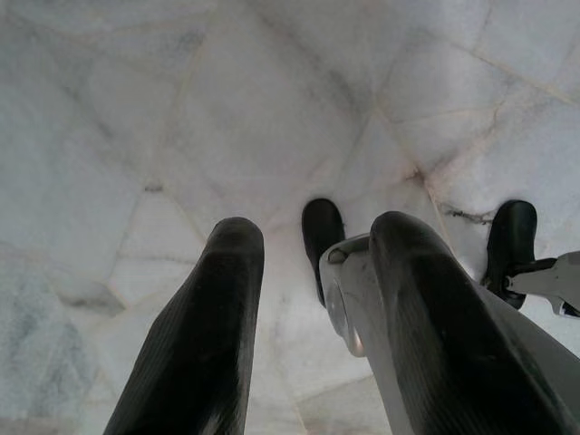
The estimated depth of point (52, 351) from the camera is 68.1 cm.
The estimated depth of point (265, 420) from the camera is 68.3 cm.
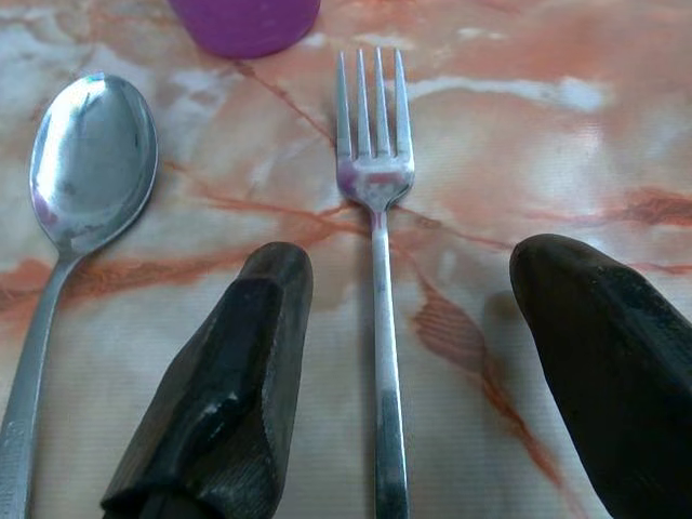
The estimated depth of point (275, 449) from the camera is 6.5 cm.
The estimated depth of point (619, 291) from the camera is 6.8 cm.
